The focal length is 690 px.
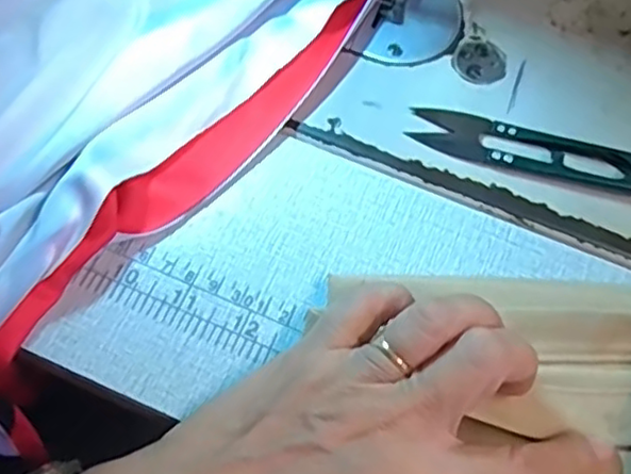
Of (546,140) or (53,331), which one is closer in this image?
(53,331)

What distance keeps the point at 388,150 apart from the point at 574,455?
137 millimetres

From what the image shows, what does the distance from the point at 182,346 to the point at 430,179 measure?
12.3cm

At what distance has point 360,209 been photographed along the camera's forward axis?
0.29m

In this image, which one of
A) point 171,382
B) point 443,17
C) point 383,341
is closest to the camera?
point 383,341

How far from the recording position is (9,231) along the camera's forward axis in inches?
9.90

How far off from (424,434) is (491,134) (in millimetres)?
142

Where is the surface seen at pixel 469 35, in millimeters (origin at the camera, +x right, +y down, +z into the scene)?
(73, -95, 324)

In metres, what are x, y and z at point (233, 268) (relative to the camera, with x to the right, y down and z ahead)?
(-0.032, 0.012, 0.271)

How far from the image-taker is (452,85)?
312 millimetres

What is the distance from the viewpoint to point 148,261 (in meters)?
0.27

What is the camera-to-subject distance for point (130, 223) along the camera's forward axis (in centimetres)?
26.9

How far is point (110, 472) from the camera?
23.1 centimetres

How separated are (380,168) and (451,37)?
0.08m

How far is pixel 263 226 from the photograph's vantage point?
0.912 ft

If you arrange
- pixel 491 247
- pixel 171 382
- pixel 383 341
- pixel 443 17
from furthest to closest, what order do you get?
pixel 443 17 → pixel 491 247 → pixel 171 382 → pixel 383 341

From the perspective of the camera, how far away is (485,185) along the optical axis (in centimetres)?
29.3

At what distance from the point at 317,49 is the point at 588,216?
0.14 m

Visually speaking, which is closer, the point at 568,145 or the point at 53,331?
the point at 53,331

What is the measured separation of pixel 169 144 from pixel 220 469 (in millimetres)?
129

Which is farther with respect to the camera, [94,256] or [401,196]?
[401,196]

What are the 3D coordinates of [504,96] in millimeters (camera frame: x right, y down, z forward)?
(85, -64, 310)

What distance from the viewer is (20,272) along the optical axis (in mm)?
247
